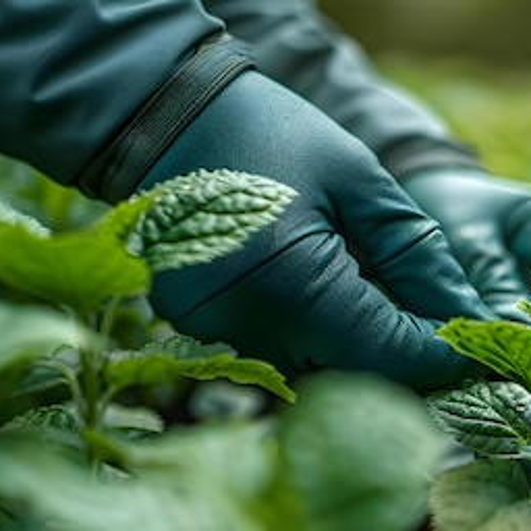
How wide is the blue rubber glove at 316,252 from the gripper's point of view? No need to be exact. About 105 millimetres
